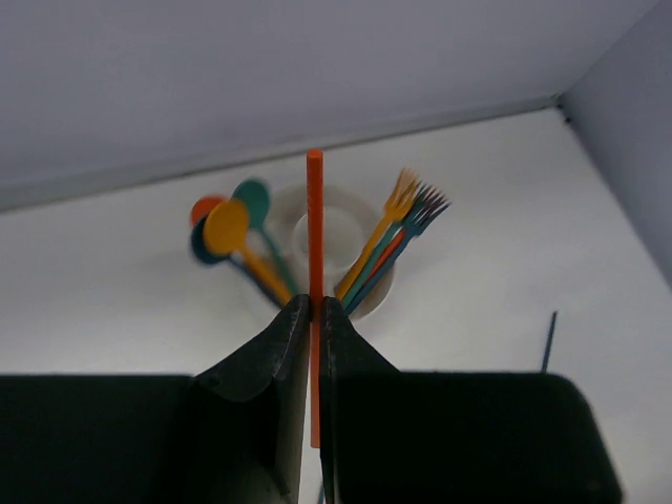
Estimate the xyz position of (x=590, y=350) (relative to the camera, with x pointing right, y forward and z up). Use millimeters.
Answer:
(346, 542, -123)

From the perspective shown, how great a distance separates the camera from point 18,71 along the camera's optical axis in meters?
0.31

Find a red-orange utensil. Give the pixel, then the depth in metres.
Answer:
(313,210), 0.123 metres

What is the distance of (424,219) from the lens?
39.9cm

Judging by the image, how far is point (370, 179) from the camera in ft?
1.86

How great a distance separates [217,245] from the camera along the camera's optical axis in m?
0.32

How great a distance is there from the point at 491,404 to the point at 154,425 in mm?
29

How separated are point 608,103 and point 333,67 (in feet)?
1.58

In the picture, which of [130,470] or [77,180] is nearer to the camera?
[130,470]

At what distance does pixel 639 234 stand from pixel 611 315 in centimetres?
17.3

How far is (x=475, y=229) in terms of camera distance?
0.58m

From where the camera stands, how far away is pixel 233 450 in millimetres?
55

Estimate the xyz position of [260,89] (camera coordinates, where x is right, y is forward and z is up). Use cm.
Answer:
(-7.5, 42.9, 17.7)

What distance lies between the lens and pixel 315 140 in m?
0.55

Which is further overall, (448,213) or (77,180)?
(448,213)

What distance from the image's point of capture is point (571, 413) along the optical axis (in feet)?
0.10

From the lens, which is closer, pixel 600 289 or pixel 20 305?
pixel 20 305

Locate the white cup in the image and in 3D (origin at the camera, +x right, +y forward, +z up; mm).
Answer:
(339, 239), at (8, 441, 20)

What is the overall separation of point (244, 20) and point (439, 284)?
1.198 feet
